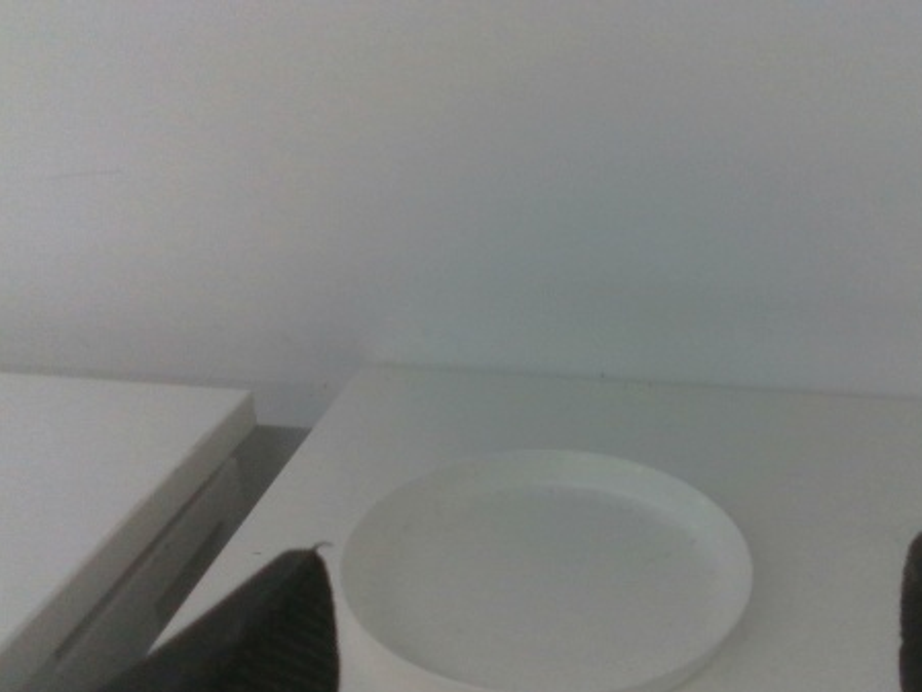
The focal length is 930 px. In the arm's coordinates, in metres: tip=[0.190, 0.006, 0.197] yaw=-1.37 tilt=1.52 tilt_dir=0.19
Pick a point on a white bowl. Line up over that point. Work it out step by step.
White bowl: at (615, 565)
Where the gripper would land: below the image
Error right in the image ≈ 0.020 m
Error up in the image ≈ 0.266 m
Image right, in the arm's axes = (cos(yaw), sin(yaw)) = (cos(-1.37), sin(-1.37)) = (0.199, -0.980)
Image up, in the arm's axes = (-sin(yaw), cos(yaw)) = (0.980, 0.199)
Move = error right · image right + error up · image up = 0.020 · (0.199, -0.980) + 0.266 · (0.980, 0.199) = (0.265, 0.033) m
Target = tip + move = (0.190, 0.006) + (0.265, 0.033) = (0.455, 0.039) m
Length of the move = √(0.265² + 0.033²) = 0.267 m
Lined up before the move (within 0.02 m)? 0.267 ≥ 0.02, so no
